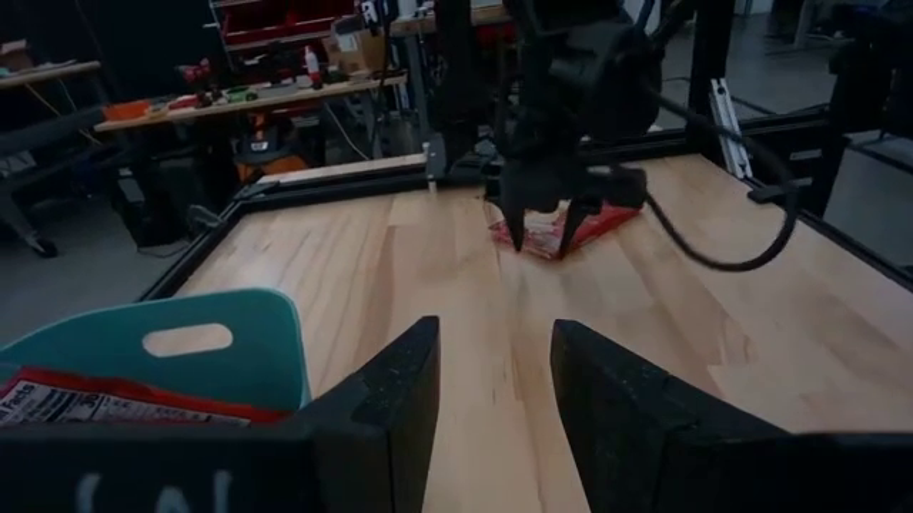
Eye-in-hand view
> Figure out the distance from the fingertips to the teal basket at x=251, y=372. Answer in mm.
280 mm.
